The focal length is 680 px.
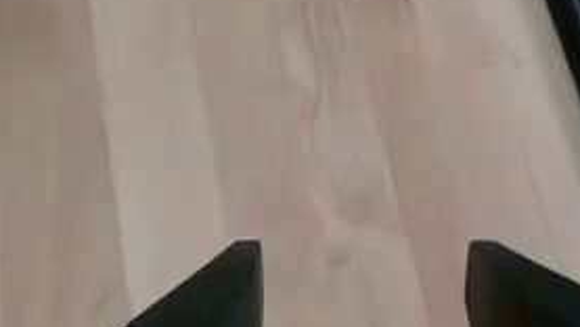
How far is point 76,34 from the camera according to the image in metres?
0.309

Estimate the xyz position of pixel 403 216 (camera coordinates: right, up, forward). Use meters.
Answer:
(0.058, -0.027, 0.347)

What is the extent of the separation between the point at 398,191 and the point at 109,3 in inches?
6.74

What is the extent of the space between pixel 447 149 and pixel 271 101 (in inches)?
4.14

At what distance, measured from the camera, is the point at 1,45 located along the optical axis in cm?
29.3

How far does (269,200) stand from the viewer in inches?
12.59

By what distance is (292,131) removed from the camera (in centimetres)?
33.8

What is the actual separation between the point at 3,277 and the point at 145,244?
5.7cm

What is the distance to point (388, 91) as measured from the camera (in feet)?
1.220

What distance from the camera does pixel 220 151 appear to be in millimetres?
318

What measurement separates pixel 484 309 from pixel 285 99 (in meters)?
0.254

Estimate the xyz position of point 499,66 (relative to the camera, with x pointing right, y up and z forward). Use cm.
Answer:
(12.9, 6.0, 41.5)

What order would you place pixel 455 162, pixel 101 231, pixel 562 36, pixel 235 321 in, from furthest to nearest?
pixel 562 36, pixel 455 162, pixel 101 231, pixel 235 321

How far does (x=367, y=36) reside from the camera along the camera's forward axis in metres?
0.380

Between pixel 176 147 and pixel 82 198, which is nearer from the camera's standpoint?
pixel 82 198

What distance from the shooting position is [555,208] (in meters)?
0.393

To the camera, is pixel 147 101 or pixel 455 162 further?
pixel 455 162

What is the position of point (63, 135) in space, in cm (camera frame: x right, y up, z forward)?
(-9.7, 1.2, 29.1)

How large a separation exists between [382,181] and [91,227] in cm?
14.7

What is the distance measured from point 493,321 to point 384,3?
32.3cm

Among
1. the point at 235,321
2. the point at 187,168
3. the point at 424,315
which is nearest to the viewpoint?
the point at 235,321

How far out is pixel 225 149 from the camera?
320 millimetres

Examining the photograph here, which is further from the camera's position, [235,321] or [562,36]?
[562,36]
